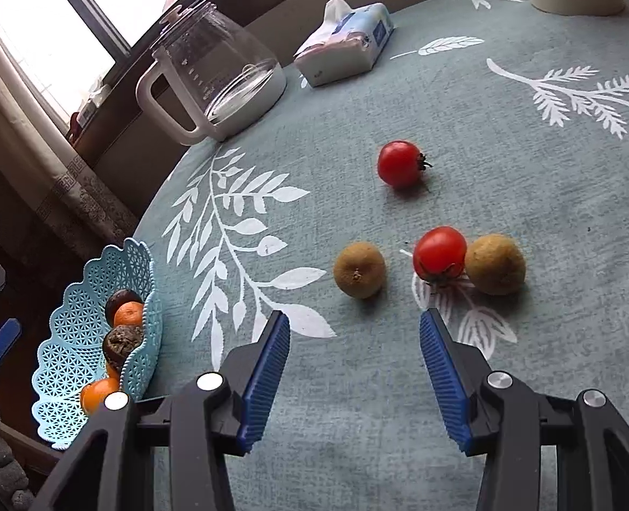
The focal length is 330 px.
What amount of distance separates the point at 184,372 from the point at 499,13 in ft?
1.563

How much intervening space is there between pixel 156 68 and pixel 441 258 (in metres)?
0.423

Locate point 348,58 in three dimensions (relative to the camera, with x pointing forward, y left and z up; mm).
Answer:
(322, -32, 217)

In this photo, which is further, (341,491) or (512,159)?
(512,159)

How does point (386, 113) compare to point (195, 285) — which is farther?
point (195, 285)

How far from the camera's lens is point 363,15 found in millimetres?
328

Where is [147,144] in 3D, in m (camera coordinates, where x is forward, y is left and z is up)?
(0.818, 0.481, 0.300)

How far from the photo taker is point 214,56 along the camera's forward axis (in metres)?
0.386

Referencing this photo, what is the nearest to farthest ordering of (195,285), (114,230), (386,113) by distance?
(386,113), (195,285), (114,230)

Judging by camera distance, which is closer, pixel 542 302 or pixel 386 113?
pixel 542 302

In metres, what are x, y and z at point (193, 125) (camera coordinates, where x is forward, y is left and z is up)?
(0.751, 0.313, 0.317)

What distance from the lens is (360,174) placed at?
231mm

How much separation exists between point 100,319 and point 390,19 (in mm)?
553

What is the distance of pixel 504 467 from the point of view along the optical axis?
47mm

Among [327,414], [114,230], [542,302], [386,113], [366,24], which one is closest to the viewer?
[542,302]

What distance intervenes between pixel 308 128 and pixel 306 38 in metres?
0.397

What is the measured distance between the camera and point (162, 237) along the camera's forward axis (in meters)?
0.363

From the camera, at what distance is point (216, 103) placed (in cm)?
43.9

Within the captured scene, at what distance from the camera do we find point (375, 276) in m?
0.161

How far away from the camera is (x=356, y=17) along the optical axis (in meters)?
0.331

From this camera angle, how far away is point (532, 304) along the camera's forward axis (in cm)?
11.8

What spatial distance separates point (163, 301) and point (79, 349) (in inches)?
5.52

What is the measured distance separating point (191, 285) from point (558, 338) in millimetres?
270
